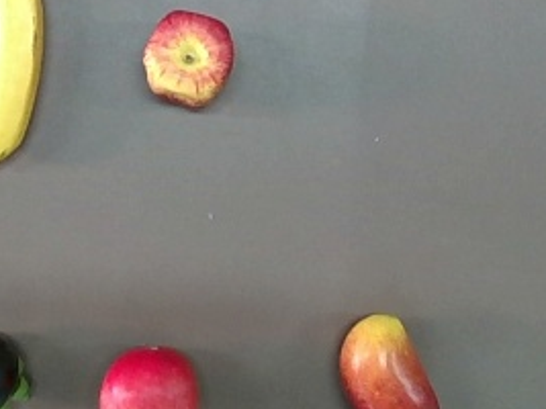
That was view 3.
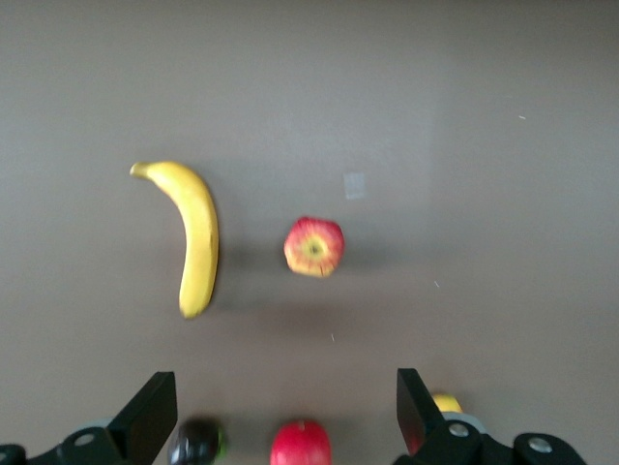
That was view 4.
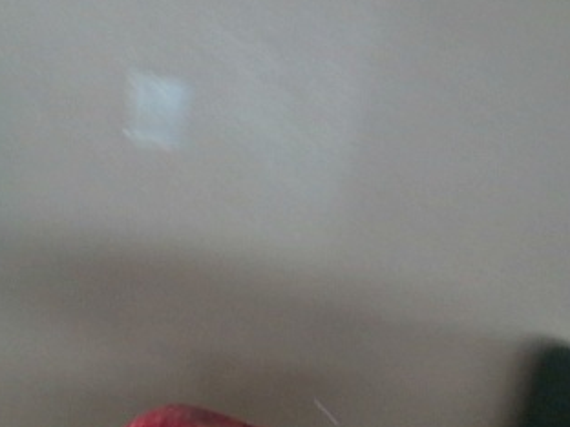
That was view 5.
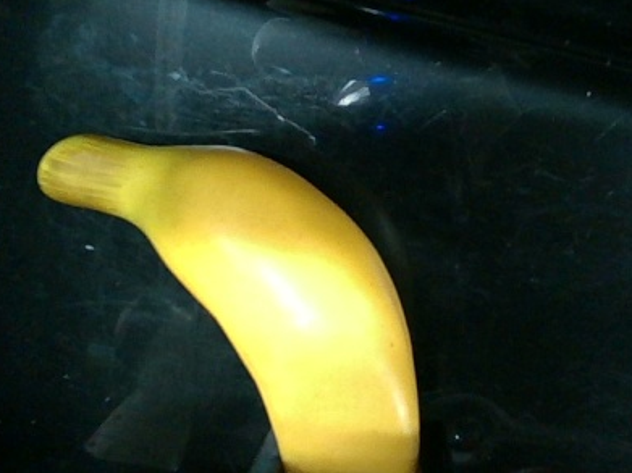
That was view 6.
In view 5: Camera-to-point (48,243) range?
311 millimetres

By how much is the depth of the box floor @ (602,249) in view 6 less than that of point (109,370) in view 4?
315 millimetres

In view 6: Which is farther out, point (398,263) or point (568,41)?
Point (398,263)

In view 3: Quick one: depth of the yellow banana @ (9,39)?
569 millimetres

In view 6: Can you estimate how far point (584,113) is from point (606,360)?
71 millimetres

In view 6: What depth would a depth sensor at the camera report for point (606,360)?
169 millimetres

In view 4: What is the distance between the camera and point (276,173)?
448 millimetres

